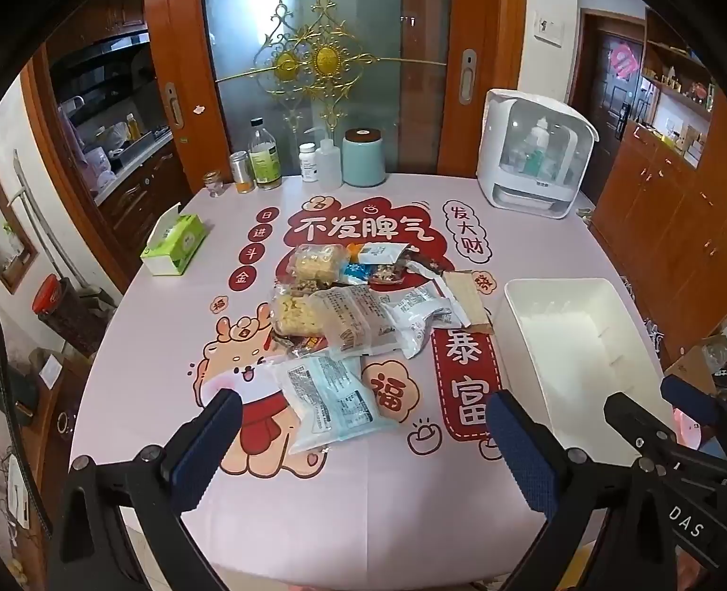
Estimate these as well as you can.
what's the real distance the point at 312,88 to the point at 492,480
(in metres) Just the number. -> 0.875
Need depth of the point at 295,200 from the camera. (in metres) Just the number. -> 0.674
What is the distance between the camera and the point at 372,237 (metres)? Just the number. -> 0.570
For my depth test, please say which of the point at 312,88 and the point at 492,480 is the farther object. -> point at 312,88
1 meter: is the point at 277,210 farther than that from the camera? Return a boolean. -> False
